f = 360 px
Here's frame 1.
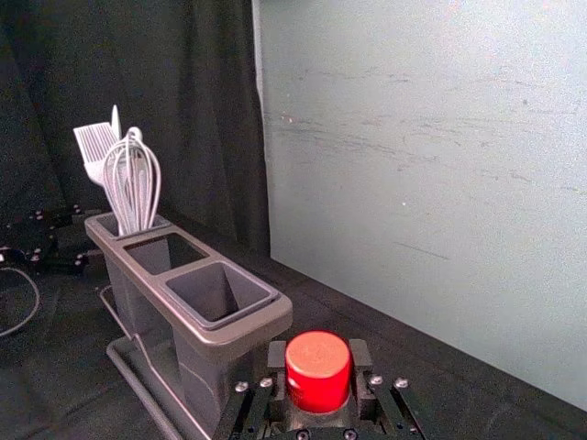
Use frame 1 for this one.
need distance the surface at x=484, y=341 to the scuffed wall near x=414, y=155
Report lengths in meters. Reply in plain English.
I get 0.385 m.
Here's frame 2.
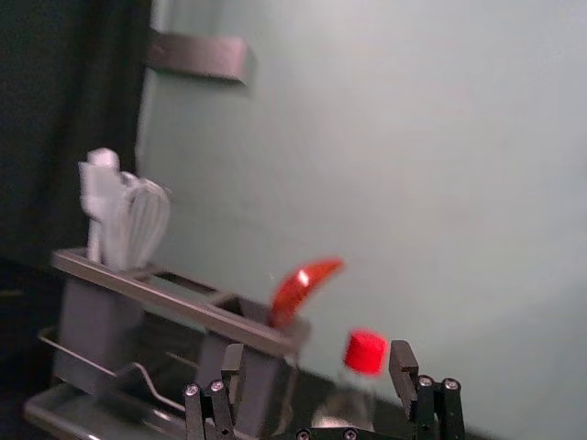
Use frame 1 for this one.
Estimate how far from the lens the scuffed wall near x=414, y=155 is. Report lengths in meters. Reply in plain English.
Estimated at 0.686 m.
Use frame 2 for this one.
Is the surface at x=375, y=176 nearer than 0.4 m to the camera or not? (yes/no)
No.
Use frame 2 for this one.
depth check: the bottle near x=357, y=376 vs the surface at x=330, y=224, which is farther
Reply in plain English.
The surface at x=330, y=224 sits farther back.
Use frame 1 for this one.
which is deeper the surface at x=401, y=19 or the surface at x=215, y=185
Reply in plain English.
The surface at x=215, y=185 is more distant.
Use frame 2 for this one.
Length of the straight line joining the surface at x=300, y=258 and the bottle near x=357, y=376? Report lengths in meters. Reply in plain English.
I'd say 0.592 m.
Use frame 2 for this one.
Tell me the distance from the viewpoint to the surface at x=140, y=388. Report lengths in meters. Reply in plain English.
I'd estimate 0.421 m.
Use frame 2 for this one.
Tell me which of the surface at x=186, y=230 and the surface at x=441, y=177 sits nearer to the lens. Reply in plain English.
The nearer one is the surface at x=441, y=177.
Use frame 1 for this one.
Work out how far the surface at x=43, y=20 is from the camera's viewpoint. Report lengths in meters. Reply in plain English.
Estimated at 0.680 m.
